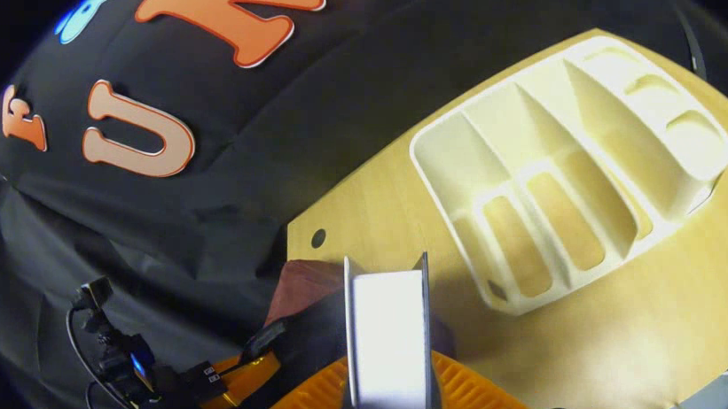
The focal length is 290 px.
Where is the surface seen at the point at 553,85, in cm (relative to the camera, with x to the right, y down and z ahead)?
(23.7, -18.5, 27.5)

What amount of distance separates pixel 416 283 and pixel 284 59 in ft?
1.493

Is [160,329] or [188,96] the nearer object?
[188,96]

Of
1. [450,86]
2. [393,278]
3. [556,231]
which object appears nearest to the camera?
[393,278]

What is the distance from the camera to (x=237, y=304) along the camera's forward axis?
2.450 feet

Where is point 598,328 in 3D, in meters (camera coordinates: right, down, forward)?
(0.309, 0.175, 0.241)

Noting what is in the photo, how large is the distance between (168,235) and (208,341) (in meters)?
0.386

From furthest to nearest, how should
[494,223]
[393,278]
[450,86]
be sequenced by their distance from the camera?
[450,86]
[494,223]
[393,278]

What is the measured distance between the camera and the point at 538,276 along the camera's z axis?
340 mm

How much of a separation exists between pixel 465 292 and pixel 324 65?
489mm

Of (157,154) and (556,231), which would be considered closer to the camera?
(556,231)

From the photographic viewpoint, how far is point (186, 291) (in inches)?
25.40

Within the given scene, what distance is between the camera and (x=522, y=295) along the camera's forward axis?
344 mm

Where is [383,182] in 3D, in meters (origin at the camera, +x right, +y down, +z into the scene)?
(0.044, -0.057, 0.649)

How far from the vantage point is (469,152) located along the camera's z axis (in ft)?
1.212

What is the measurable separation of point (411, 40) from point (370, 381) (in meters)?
0.532

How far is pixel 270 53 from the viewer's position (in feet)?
1.257

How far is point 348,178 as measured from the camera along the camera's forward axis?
29.04 inches

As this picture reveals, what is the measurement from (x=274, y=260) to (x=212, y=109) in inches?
20.39

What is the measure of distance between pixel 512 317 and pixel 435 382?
0.323 m

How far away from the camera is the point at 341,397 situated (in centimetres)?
8.6

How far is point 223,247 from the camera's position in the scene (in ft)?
2.392

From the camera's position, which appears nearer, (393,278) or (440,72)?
(393,278)
